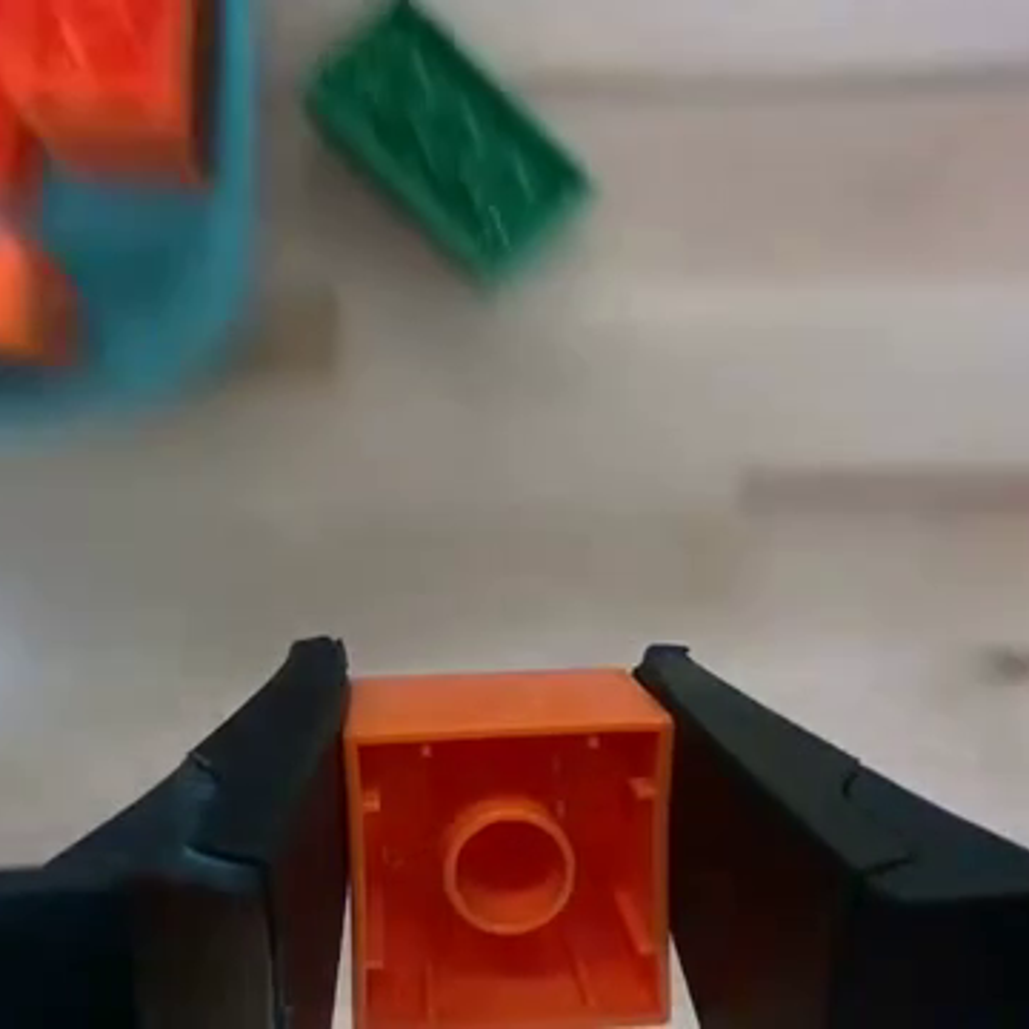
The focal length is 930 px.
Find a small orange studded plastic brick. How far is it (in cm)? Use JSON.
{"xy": [507, 878], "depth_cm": 8.9}
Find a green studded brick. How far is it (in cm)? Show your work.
Position in the image: (444, 135)
Endpoints: (389, 198), (498, 89)
Apparent span = √((498 - 389)² + (198 - 89)²) = 154 px
Physical span ≈ 3.3 cm
Depth = focal length · physical span / apparent span = 930 · 3.3 / 154 = 19.9 cm
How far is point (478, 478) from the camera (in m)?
0.224
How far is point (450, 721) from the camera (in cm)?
8.6
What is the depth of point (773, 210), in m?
0.223
